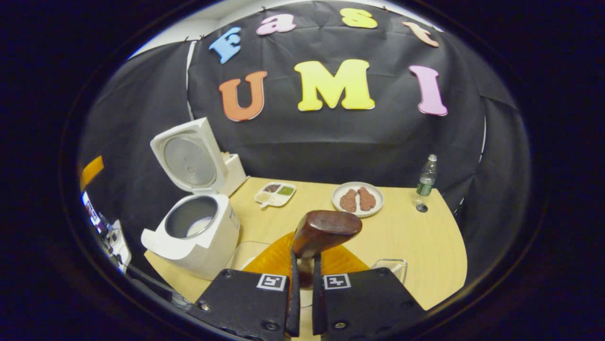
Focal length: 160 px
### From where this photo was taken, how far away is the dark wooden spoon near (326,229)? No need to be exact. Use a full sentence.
The distance between the lens and the dark wooden spoon near (326,229) is 7 centimeters.

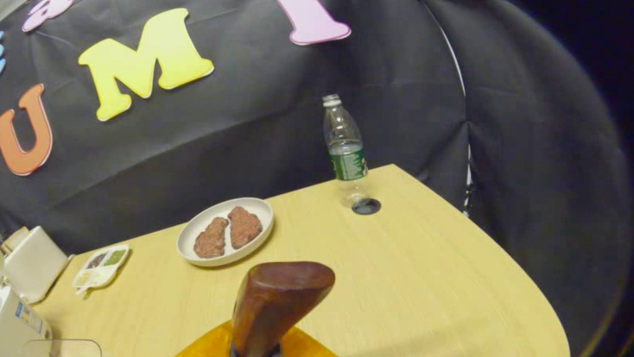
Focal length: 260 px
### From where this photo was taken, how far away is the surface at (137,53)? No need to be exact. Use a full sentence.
The distance between the lens and the surface at (137,53) is 51 centimeters.

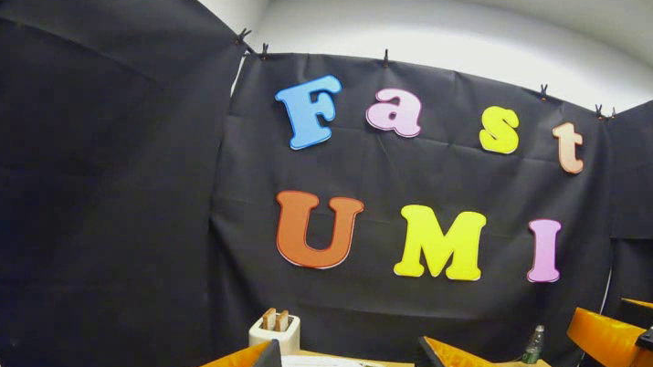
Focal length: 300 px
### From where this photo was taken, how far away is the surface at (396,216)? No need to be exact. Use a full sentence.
The distance between the lens and the surface at (396,216) is 100 centimeters.

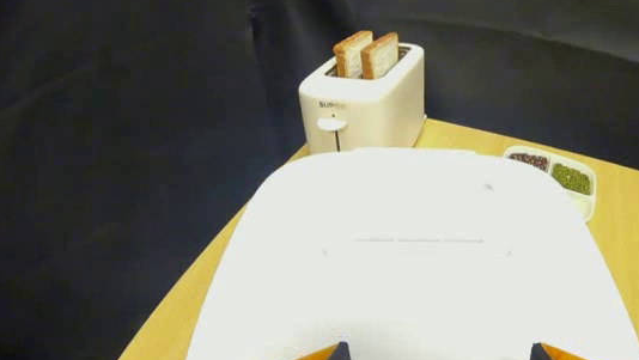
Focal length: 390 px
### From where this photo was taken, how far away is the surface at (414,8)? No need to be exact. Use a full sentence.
The distance between the lens and the surface at (414,8) is 58 centimeters.

